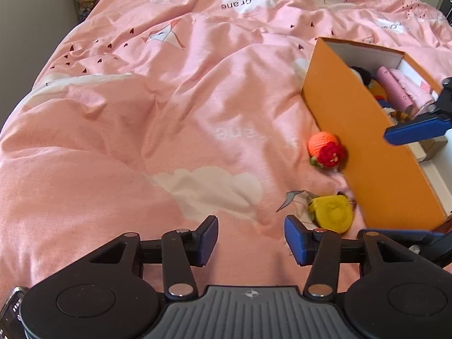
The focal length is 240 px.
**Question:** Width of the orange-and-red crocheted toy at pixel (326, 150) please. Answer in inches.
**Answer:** 1.9 inches

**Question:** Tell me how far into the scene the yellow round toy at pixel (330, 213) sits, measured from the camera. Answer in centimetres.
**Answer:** 26.9 centimetres

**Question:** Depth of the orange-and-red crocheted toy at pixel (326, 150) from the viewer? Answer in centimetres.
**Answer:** 28.0 centimetres

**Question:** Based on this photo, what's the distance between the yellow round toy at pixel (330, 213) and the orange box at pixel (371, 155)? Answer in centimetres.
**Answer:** 8.4 centimetres

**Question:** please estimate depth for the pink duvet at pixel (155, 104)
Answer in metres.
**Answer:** 0.317 metres

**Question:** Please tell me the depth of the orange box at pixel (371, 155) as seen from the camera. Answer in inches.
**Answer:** 9.3 inches

